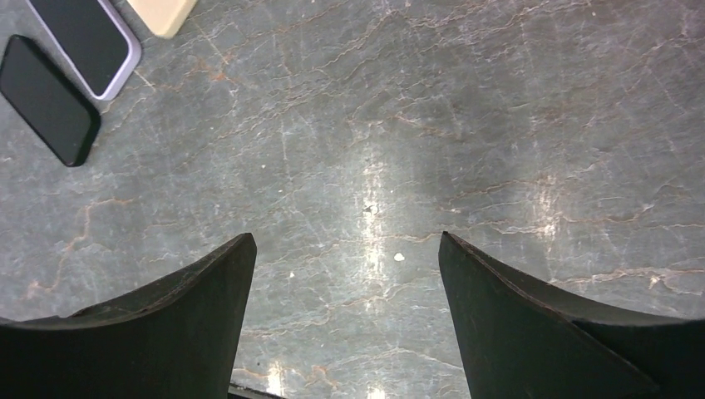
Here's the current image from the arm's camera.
### Relative to the gripper, how far over to the left or right is the phone at (60, 114)? (in metres)
0.306 m to the left.

### Depth reading at the phone at (60, 114)? (in metres)
Approximately 0.377 m.

